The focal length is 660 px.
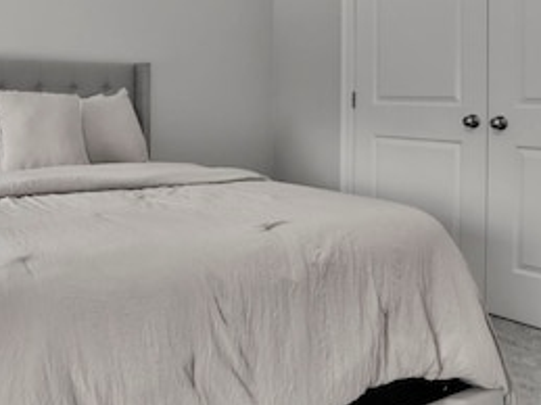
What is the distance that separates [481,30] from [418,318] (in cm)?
182

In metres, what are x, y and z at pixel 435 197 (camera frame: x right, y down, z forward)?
(0.79, -0.05, 3.47)

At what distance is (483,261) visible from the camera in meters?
3.34

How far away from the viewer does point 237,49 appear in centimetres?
398

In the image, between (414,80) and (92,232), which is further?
(414,80)

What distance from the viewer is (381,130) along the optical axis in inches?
144

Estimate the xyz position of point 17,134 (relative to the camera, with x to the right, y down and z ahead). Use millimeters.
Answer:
(-1011, -266, 2520)

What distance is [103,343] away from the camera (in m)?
1.27

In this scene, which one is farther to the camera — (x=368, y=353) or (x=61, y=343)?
(x=368, y=353)

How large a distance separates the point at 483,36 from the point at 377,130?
2.45 ft

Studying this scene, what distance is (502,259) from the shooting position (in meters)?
3.27

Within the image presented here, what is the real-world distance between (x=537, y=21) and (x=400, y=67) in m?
0.72

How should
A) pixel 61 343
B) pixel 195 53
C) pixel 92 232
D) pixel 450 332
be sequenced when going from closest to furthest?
1. pixel 61 343
2. pixel 92 232
3. pixel 450 332
4. pixel 195 53

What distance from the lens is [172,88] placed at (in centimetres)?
371

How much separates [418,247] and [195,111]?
2213mm

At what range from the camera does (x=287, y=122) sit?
4.12 meters

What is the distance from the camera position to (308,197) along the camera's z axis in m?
2.09

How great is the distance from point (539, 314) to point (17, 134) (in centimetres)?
235

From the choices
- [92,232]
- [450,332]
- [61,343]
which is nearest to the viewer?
[61,343]

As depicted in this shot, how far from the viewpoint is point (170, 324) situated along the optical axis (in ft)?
4.47

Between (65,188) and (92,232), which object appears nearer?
(92,232)

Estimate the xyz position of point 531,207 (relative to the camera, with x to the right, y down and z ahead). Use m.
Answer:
(1.10, 0.00, 3.14)

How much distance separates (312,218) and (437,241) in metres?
0.38
